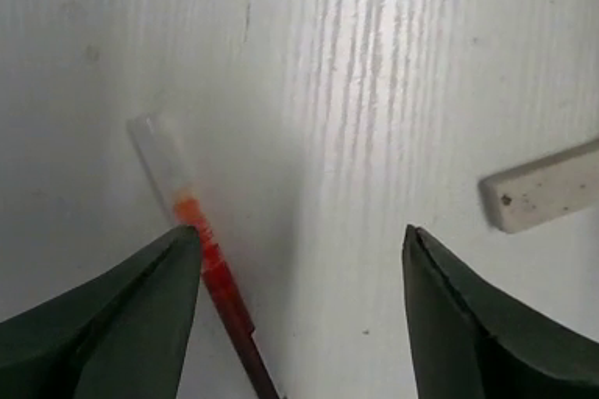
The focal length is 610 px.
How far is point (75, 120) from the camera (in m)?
0.202
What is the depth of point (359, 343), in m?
0.233
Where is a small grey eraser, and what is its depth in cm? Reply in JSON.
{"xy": [554, 183], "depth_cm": 22.2}
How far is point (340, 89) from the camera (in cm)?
21.3
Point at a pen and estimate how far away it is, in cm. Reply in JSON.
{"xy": [230, 318], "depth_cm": 21.7}
